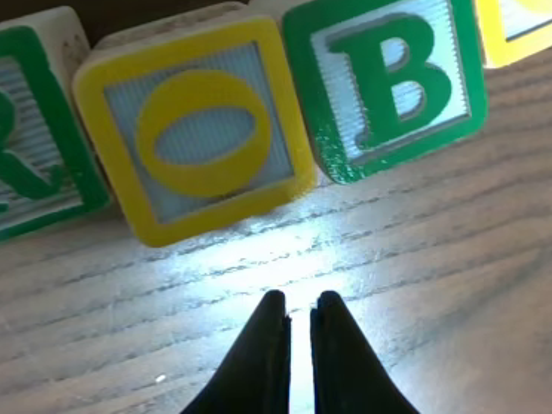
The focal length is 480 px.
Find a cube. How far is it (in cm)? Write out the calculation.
Location: (377, 18)
Endpoints: (299, 92), (475, 24)
Size in the image = sqrt((475 - 299)^2 + (92 - 24)^2) = 189 px
Real size: about 3.0 cm
Distance = focal length * real size / size in the image = 480 * 3.0 / 189 = 7.6 cm
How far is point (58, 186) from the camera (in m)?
0.067
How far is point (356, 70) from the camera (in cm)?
7.2
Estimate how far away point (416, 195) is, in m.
0.122
